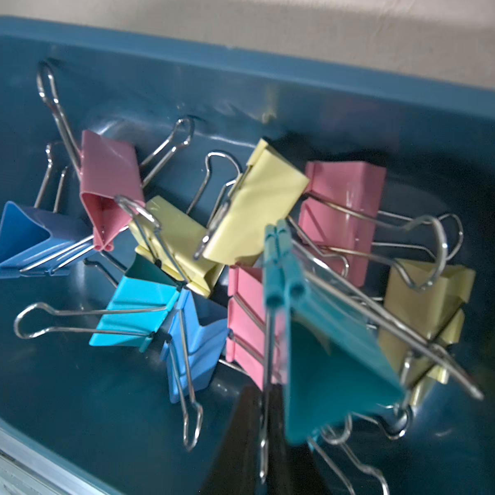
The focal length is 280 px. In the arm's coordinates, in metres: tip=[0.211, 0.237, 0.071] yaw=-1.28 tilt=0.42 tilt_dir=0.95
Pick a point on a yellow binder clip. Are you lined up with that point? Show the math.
Yellow binder clip: pixel (182, 231)
Where the gripper would land: (292, 332)
Error right in the picture ≈ -0.056 m
Error up in the picture ≈ 0.050 m
Picture right, in the arm's axes = (cos(yaw), sin(yaw)) = (cos(-1.28), sin(-1.28)) = (0.287, -0.958)
Picture up, in the arm's axes = (-sin(yaw), cos(yaw)) = (0.958, 0.287)
Move = error right · picture right + error up · picture up = -0.056 · (0.287, -0.958) + 0.050 · (0.958, 0.287) = (0.032, 0.068) m
New position = tip + move = (0.211, 0.237) + (0.032, 0.068) = (0.243, 0.305) m
Distance to move = √(0.032² + 0.068²) = 0.075 m
Lined up (within 0.02 m)? 0.075 ≥ 0.02, so no
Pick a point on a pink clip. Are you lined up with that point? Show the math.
Pink clip: pixel (108, 170)
Where the gripper would land: (292, 332)
Error right in the picture ≈ -0.084 m
Error up in the picture ≈ 0.077 m
Picture right, in the arm's axes = (cos(yaw), sin(yaw)) = (cos(-1.28), sin(-1.28)) = (0.287, -0.958)
Picture up, in the arm's axes = (-sin(yaw), cos(yaw)) = (0.958, 0.287)
Move = error right · picture right + error up · picture up = -0.084 · (0.287, -0.958) + 0.077 · (0.958, 0.287) = (0.050, 0.103) m
New position = tip + move = (0.211, 0.237) + (0.050, 0.103) = (0.261, 0.340) m
Distance to move = √(0.050² + 0.103²) = 0.114 m
Lined up (within 0.02 m)? 0.114 ≥ 0.02, so no
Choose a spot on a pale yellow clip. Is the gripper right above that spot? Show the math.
Pale yellow clip: pixel (268, 193)
Where the gripper would land: (292, 332)
Error right in the picture ≈ -0.007 m
Error up in the picture ≈ 0.067 m
Picture right, in the arm's axes = (cos(yaw), sin(yaw)) = (cos(-1.28), sin(-1.28)) = (0.287, -0.958)
Picture up, in the arm's axes = (-sin(yaw), cos(yaw)) = (0.958, 0.287)
Move = error right · picture right + error up · picture up = -0.007 · (0.287, -0.958) + 0.067 · (0.958, 0.287) = (0.062, 0.026) m
New position = tip + move = (0.211, 0.237) + (0.062, 0.026) = (0.273, 0.263) m
Distance to move = √(0.062² + 0.026²) = 0.067 m
Lined up (within 0.02 m)? 0.067 ≥ 0.02, so no
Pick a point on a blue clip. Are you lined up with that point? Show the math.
Blue clip: pixel (147, 287)
Where the gripper would land: (292, 332)
Error right in the picture ≈ -0.077 m
Error up in the picture ≈ 0.021 m
Picture right, in the arm's axes = (cos(yaw), sin(yaw)) = (cos(-1.28), sin(-1.28)) = (0.287, -0.958)
Picture up, in the arm's axes = (-sin(yaw), cos(yaw)) = (0.958, 0.287)
Move = error right · picture right + error up · picture up = -0.077 · (0.287, -0.958) + 0.021 · (0.958, 0.287) = (-0.002, 0.080) m
New position = tip + move = (0.211, 0.237) + (-0.002, 0.080) = (0.209, 0.317) m
Distance to move = √((-0.002)² + 0.080²) = 0.080 m
Lined up (within 0.02 m)? 0.080 ≥ 0.02, so no
